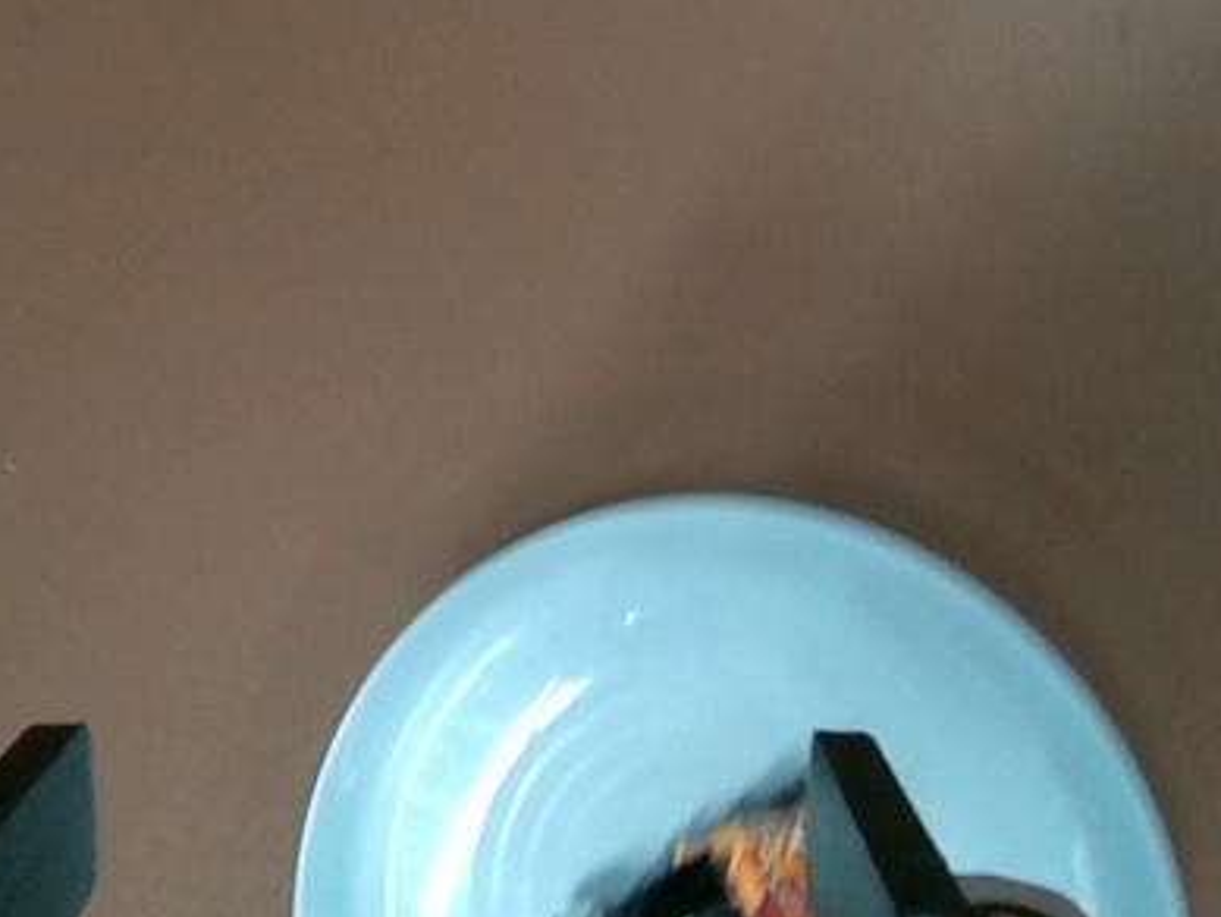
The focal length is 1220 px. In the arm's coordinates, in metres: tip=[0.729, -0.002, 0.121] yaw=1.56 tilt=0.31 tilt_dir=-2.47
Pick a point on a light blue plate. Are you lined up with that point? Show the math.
Light blue plate: pixel (648, 654)
Spot straight below the gripper: (588, 685)
Error right in the picture ≈ 0.014 m
Error up in the picture ≈ 0.006 m
Picture right, in the arm's axes = (cos(yaw), sin(yaw)) = (cos(1.56), sin(1.56)) = (0.011, 1.000)
Picture up, in the arm's axes = (-sin(yaw), cos(yaw)) = (-1.000, 0.011)
Move = error right * picture right + error up * picture up = 0.014 * (0.011, 1.000) + 0.006 * (-1.000, 0.011) = (-0.006, 0.014) m
Goal = tip + move = (0.729, -0.002) + (-0.006, 0.014) = (0.723, 0.012) m
Distance to move = sqrt((-0.006)^2 + 0.014^2) = 0.015 m
Lined up (within 0.02 m)? 0.015 < 0.02, so yes
